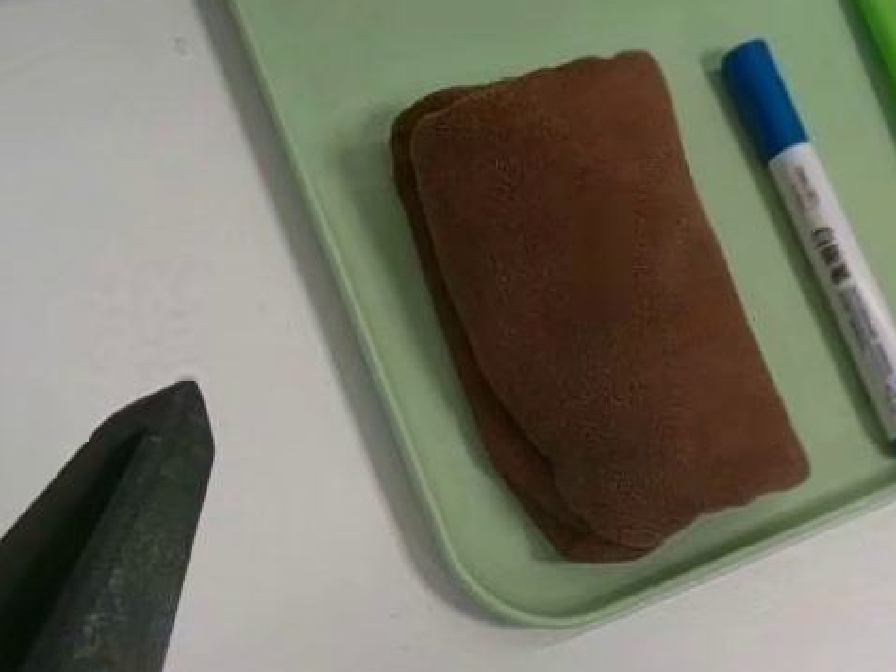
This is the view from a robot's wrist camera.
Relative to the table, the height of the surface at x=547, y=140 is 5.8cm.
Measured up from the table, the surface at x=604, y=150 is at 5.8cm.
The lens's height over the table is 34.3cm.
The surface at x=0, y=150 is 0.0cm above the table.
